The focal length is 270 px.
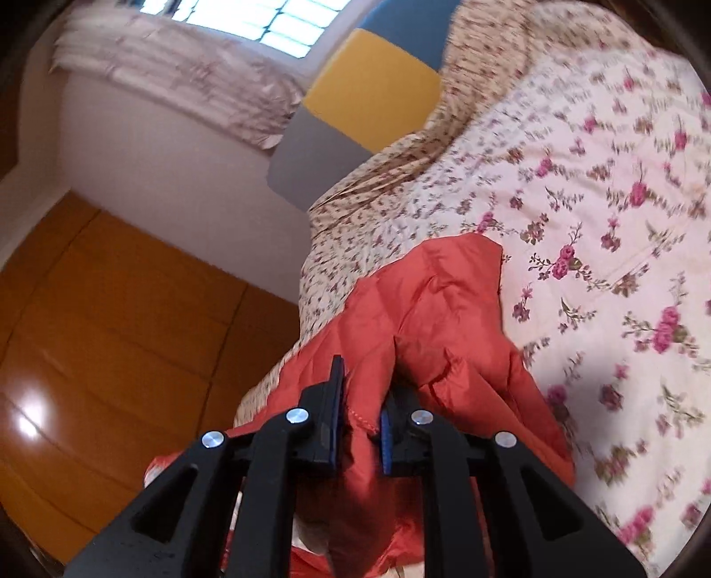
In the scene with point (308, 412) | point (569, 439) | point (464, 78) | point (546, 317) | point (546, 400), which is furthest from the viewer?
point (464, 78)

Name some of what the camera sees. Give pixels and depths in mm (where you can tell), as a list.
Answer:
- floral quilt (599, 223)
- headboard (372, 106): 762 mm

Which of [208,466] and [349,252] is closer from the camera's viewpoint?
[208,466]

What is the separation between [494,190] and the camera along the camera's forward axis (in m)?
0.285

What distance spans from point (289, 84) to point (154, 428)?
5.717 feet

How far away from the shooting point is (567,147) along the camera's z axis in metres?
0.197

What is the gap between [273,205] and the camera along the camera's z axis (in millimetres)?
1452

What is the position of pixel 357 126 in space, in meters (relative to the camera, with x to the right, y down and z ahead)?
(0.011, -0.592, 0.820)

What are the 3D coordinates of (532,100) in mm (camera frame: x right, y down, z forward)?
(336, -372, 332)

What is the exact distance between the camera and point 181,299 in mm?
1519

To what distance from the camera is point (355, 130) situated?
832mm

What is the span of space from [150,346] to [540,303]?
1.706m

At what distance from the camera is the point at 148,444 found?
0.930 metres

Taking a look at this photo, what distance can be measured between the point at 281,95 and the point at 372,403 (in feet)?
3.989

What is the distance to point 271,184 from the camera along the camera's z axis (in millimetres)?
1073

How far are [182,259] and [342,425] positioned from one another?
2029 millimetres

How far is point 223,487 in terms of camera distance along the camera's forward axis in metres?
0.052

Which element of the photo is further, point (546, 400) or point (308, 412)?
point (546, 400)
